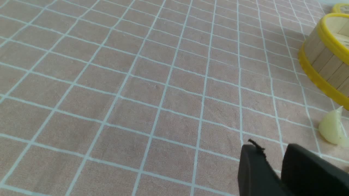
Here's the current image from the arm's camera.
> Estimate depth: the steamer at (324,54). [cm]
~36.7 cm
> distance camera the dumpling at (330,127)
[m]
~0.302 m
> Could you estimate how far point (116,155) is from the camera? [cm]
~21.8 cm
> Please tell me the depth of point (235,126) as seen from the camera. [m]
~0.285 m
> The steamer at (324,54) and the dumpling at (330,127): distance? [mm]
~125 mm
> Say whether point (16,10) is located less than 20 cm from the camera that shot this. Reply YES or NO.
NO
